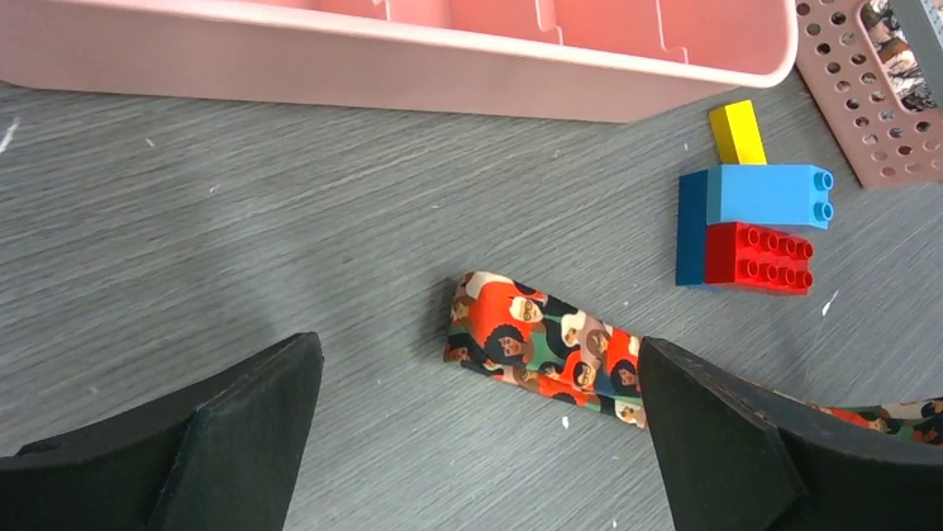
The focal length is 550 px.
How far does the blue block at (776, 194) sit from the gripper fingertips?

Around 21.2 cm, I'd say.

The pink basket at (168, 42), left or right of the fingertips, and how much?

7.9 cm to the left or so.

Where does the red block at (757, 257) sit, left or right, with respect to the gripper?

Right!

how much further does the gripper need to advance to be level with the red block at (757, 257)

Still 11.1 cm.

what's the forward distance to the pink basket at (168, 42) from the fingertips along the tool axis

Still 5.5 cm.

